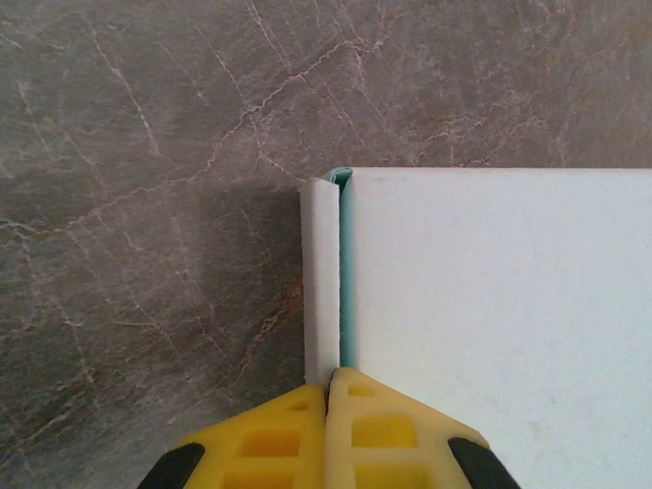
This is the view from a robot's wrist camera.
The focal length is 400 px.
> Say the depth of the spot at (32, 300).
8.7 centimetres
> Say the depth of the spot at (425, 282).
10.5 centimetres
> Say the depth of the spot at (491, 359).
11.3 centimetres
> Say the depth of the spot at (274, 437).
7.2 centimetres
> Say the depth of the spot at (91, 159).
9.2 centimetres
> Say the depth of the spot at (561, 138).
24.9 centimetres
